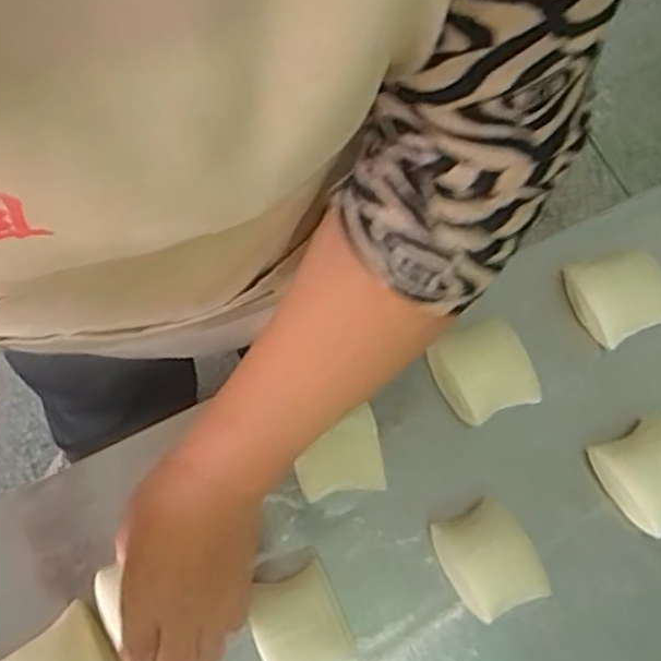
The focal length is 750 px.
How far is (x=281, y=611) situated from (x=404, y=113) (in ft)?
1.109

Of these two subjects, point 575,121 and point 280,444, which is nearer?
point 575,121

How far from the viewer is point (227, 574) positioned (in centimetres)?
43.6

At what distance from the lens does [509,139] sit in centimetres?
27.8

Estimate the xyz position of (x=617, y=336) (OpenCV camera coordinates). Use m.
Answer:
(0.206, 0.004, 0.538)

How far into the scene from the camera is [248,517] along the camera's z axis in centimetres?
42.9

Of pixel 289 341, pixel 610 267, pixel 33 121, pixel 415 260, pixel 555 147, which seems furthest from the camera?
pixel 610 267

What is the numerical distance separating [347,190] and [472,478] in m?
0.277

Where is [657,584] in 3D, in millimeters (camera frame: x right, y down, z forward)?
(231, 179, 531)

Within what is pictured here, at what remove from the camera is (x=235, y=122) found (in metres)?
0.191

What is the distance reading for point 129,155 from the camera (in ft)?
0.602

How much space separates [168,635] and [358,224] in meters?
0.269

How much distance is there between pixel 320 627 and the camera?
1.587ft

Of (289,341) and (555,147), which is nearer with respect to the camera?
(555,147)

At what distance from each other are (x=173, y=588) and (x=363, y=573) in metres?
0.148

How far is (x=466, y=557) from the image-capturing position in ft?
1.635

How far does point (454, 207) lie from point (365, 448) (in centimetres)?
24.1

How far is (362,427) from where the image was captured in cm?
51.3

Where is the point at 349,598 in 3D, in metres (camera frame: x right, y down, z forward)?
(0.013, 0.186, 0.520)

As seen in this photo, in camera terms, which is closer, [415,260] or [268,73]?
[268,73]

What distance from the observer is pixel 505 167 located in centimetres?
28.8

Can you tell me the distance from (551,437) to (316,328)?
270 millimetres

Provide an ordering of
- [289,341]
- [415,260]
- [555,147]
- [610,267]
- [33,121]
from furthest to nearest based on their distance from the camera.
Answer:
[610,267]
[289,341]
[415,260]
[555,147]
[33,121]
